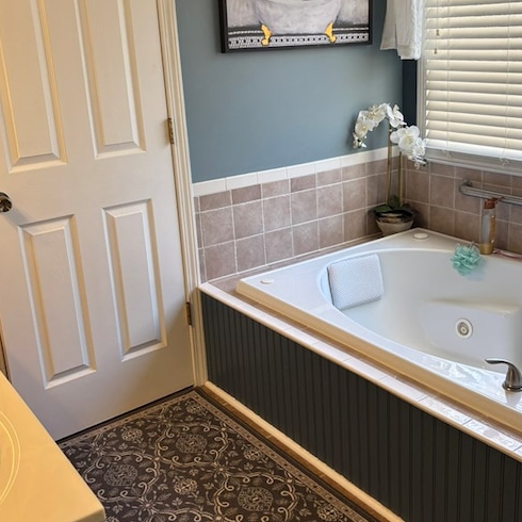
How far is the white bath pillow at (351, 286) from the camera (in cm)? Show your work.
Endpoints: (329, 287), (382, 276)
Actual size ≈ 23.8 cm
Apparent size = √((382 − 329)² + (287 − 276)²) = 54 px
Focal length ≈ 700 px
Depth = focal length × actual size / apparent size = 700 × 23.8 / 54 = 308.5 cm
